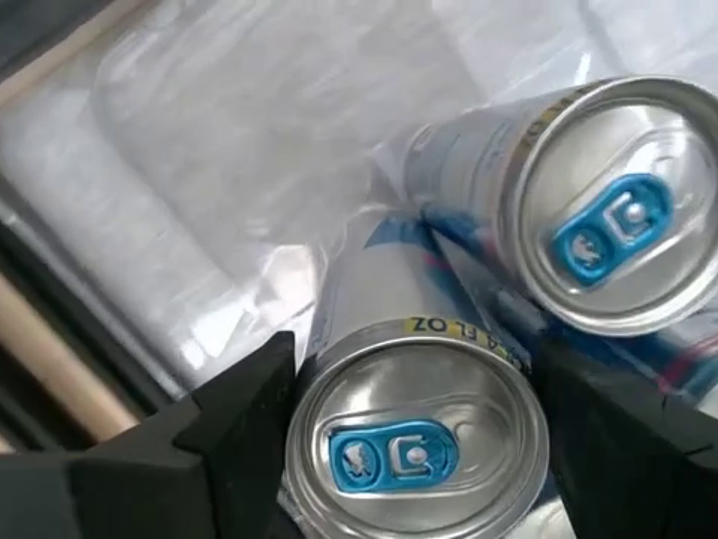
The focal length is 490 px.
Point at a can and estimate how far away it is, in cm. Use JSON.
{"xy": [416, 449], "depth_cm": 9.4}
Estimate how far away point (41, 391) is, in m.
0.232
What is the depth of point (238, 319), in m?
0.241
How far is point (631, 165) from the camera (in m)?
0.098
